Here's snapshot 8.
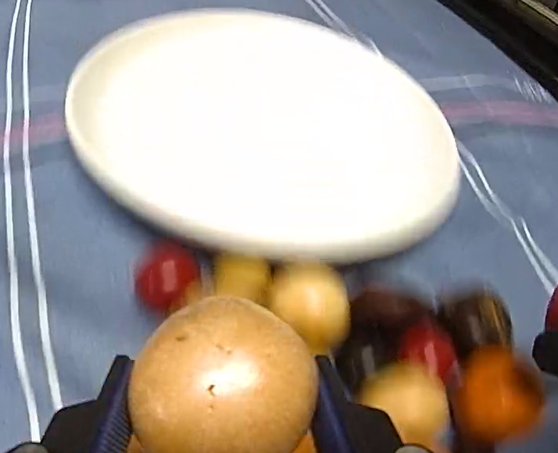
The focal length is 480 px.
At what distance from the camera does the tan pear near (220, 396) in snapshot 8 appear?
About 9.2 cm.

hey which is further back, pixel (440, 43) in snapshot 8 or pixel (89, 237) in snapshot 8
Pixel (440, 43) in snapshot 8.

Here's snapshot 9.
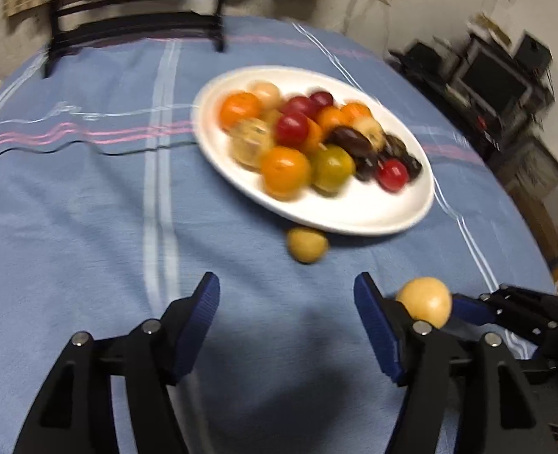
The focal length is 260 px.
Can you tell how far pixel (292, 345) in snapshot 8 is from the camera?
About 10.6 cm.

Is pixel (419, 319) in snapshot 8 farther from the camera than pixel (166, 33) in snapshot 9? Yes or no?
No.

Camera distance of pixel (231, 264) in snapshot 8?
About 22.4 cm.

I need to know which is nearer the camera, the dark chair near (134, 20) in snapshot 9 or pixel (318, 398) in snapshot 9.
Pixel (318, 398) in snapshot 9.

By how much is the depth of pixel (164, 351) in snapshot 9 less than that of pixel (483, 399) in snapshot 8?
11.7 cm.

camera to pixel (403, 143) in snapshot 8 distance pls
About 33.4 cm.

